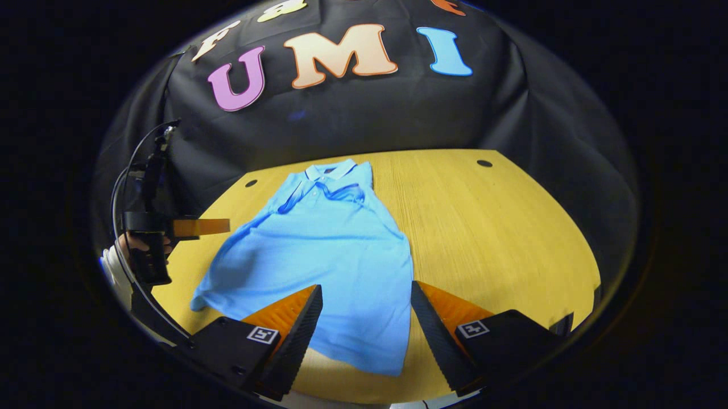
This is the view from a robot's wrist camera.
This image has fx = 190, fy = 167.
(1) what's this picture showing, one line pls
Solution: A fisheye wrist view of a gripper over a light blue collared garment laid on a wood-look table, with colorful letters on a black backdrop.
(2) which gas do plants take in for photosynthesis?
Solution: Carbon dioxide
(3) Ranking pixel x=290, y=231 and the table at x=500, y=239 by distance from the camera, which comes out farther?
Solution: Pixel x=290, y=231
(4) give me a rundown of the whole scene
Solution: A light blue collared garment is spread out on a light wood-look tabletop, with a black cloth backdrop behind it hung with colorful letters. Two black and orange gripper fingers with printed markers reach in from the bottom. On the left there's another black device with an orange tip and a cable, with part of a person's hand next to it.
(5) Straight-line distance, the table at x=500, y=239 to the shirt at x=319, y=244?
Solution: 310 millimetres
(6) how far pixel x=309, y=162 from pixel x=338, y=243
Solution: 465 millimetres
